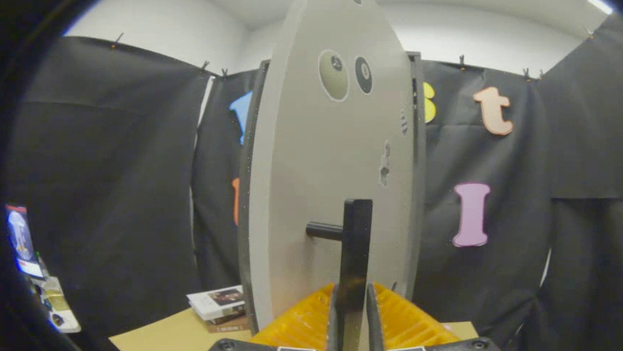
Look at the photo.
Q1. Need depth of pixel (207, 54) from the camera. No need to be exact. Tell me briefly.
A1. Approximately 145 centimeters.

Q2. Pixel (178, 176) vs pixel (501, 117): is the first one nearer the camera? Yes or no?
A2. no

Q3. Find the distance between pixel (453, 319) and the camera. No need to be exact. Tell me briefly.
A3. Maybe 83 centimeters.

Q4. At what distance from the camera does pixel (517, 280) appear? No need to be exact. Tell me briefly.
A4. Estimated at 74 centimeters.

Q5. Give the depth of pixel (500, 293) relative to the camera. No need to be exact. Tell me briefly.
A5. It's roughly 76 centimeters from the lens.

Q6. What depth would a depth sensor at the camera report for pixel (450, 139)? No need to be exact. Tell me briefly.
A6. 98 centimeters from the camera.

